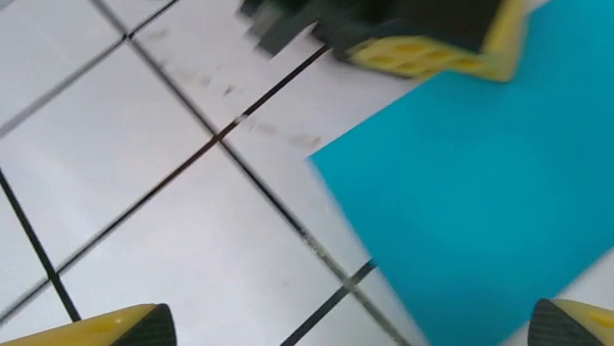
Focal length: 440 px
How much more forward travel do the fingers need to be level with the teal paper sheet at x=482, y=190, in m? Around 0.083 meters forward.
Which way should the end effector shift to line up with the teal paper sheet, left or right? Right, no doubt.
